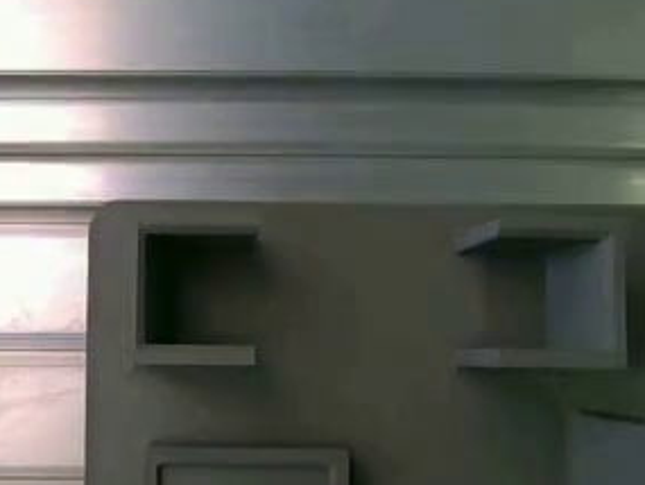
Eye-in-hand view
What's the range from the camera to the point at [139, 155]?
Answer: ~27 cm
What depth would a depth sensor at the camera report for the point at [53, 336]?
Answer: ~26 cm
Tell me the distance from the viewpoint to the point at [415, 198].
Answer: ~28 cm
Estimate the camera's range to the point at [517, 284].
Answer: ~27 cm
